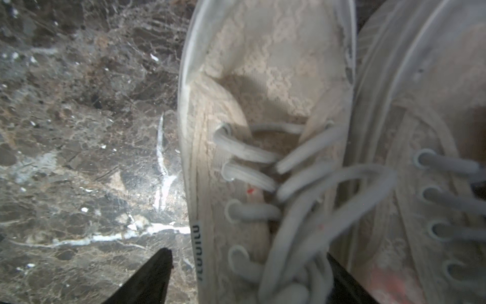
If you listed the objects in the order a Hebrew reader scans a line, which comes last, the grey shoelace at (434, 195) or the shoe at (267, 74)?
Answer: The shoe
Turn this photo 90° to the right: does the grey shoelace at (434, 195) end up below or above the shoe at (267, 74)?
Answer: Below
